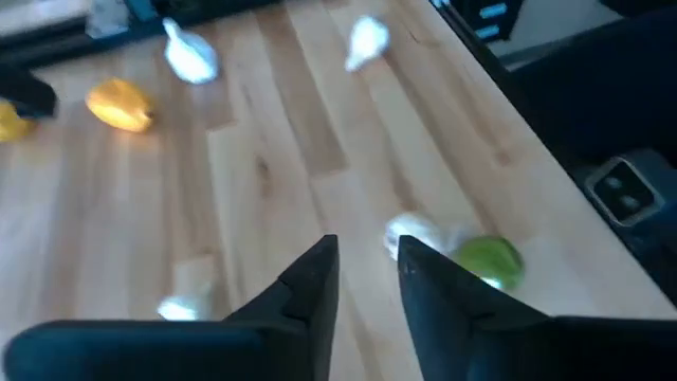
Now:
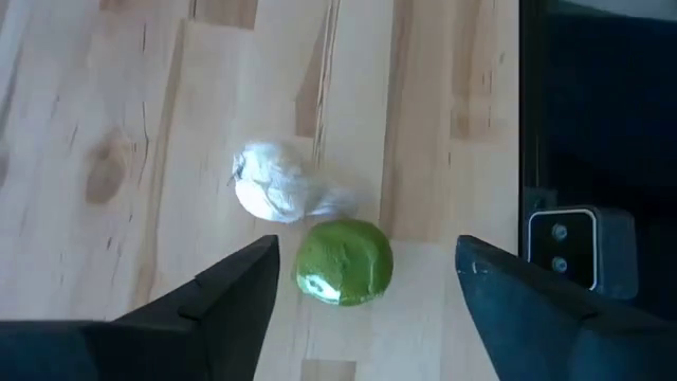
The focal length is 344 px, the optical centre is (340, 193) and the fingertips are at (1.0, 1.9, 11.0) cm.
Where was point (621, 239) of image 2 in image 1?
[657, 165]
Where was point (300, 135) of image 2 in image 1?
[410, 210]
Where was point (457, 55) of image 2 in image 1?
[473, 123]
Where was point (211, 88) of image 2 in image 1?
[343, 208]
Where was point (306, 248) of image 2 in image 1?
[462, 263]
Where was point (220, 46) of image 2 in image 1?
[336, 184]
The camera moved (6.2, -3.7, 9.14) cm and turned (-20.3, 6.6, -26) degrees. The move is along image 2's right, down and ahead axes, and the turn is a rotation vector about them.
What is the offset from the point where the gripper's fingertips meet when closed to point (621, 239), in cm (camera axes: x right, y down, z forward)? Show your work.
Same point in image 1: (657, 165)
Lens distortion: small
With the camera's turn undone = (657, 165) rotated by (20.3, -6.6, 26) degrees = (604, 177)
Disparity in y = 177 - 239 = -62 px
Pixels from centre = 177 - 193 = -16 px
Depth = (focal length * move down - pixels from centre * move ahead) / disparity = (344 * (-3.7) - (-16) * 9.14) / (-62) = (-1272.8 - (-146.24)) / (-62) = -1126.56 / (-62) = 18.2 cm
Right of the camera: about 15.1 cm
Down from the camera: about 2.5 cm
From the fingertips = (right, down, depth) - fingertips = (15.1, 2.5, 18.2) - (1.0, 1.9, 11.0) = (14.1, 0.6, 7.2) cm
Between the fingers? no
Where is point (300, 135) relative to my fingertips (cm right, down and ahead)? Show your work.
Same point in image 1: (410, 210)
Lens distortion: small
With the camera's turn undone = (410, 210) rotated by (20.3, -6.6, 26) degrees = (385, 111)
Disparity in x = 385 - 300 = 85 px
Pixels from centre = 385 - 340 = 45 px
Depth = (focal length * move right - pixels from centre * move ahead) / disparity = (344 * 6.2 - 45 * 9.14) / 85 = (2132.8 - 411.3) / 85 = 1721.5 / 85 = 20.3 cm
Right of the camera = (x - centre x) * depth / focal length = (300 - 340) * 20.3 / 344 = -2.4 cm
Down from the camera = (y - centre y) * depth / focal length = (135 - 193) * 20.3 / 344 = -3.4 cm
From the fingertips = (right, down, depth) - fingertips = (-2.4, -3.4, 20.3) - (1.0, 1.9, 11.0) = (-3.4, -5.3, 9.3) cm
Between the fingers? no
